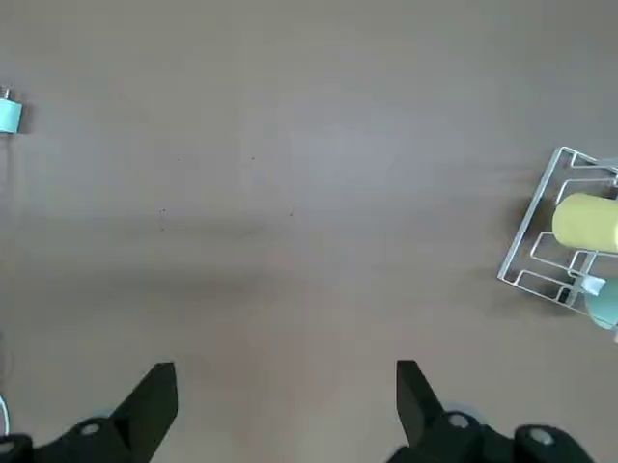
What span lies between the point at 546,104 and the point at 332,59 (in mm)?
337

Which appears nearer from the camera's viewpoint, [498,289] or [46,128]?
[46,128]

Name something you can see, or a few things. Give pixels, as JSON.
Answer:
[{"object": "rack", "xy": [551, 231]}]

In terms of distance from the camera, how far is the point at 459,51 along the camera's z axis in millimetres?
557

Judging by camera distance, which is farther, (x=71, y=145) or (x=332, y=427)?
(x=332, y=427)

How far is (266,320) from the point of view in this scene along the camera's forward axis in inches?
23.20

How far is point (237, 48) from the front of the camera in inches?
21.25

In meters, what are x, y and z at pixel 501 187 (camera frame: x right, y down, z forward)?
(0.301, -0.072, 0.585)

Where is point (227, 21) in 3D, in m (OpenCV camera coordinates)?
(-0.119, -0.305, 0.535)

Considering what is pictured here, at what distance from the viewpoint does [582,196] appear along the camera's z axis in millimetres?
497

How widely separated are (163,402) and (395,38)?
0.574 metres

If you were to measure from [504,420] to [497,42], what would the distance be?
614mm

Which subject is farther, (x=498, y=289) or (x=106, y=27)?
(x=498, y=289)

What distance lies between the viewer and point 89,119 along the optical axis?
54.0 centimetres

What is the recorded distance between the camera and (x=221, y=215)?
56.7 centimetres

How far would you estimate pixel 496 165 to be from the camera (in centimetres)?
58.0

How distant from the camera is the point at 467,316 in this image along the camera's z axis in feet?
1.993

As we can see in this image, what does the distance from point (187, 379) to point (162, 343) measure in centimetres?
7.1
